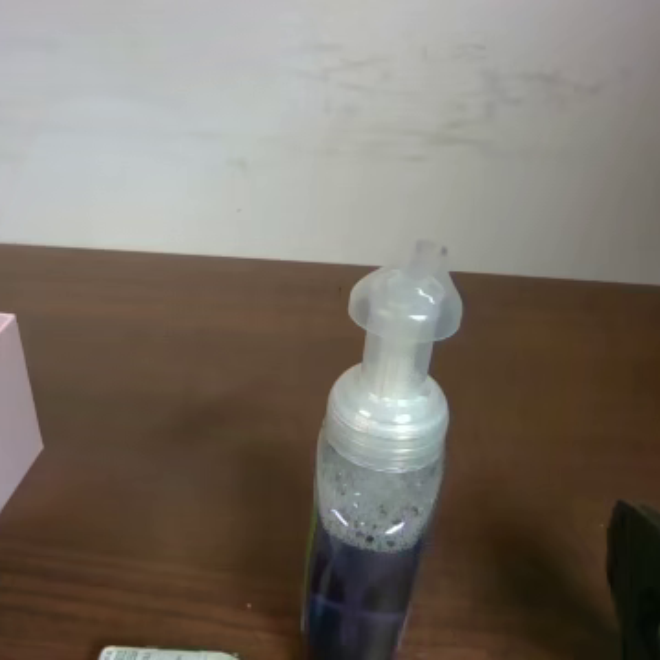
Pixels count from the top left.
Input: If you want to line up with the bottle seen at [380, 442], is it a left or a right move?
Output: To line up with the bottle seen at [380, 442], the gripper must shift right.
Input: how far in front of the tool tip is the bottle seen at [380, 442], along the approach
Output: Ignoring sideways offset, the bottle seen at [380, 442] is ahead of the fingertips along the approach axis by 0.084 m.
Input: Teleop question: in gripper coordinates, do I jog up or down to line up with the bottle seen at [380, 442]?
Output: To aim directly at the bottle seen at [380, 442], the end effector must shift, in its own frame, down.
